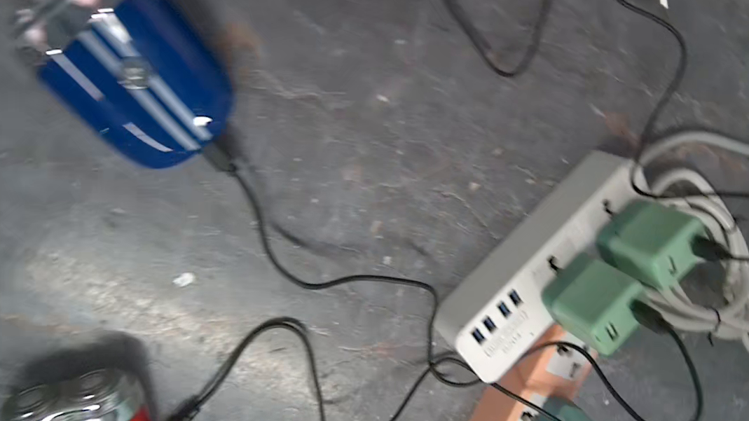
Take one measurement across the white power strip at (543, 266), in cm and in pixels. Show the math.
Actual span ≈ 14.8 cm
Opposite edges: (458, 353), (631, 178)
Apparent span = √((631 − 458)² + (353 − 178)²) = 246 px
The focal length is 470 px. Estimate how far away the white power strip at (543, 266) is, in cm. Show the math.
Distance from the camera = focal length × actual span ÷ apparent span = 470 × 14.8 ÷ 246 = 28.3 cm
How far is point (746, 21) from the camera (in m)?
0.342
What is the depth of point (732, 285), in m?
0.392
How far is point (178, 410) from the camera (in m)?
0.249
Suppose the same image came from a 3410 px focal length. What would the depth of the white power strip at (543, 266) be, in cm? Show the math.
Distance from the camera = focal length × actual span ÷ apparent span = 3410 × 14.8 ÷ 246 = 205.2 cm
